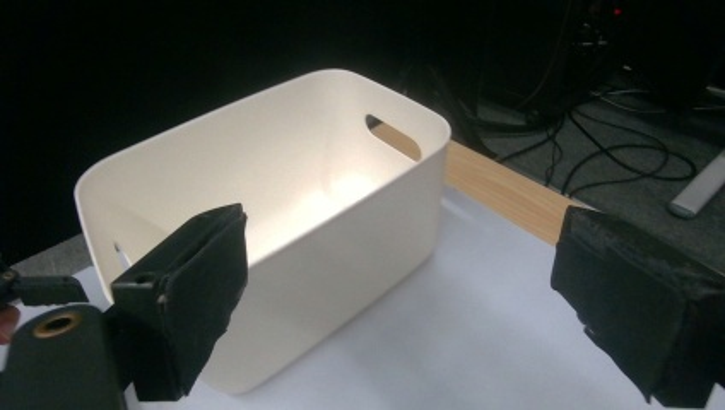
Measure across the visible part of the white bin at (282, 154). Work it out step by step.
Real size ≈ 22.2 cm
Edges: (231, 105), (330, 331)
Size in the image = sqrt((330 - 231)^2 + (331 - 105)^2) = 247 px
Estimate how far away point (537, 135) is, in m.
1.558
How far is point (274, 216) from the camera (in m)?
0.426
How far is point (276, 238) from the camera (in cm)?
41.3
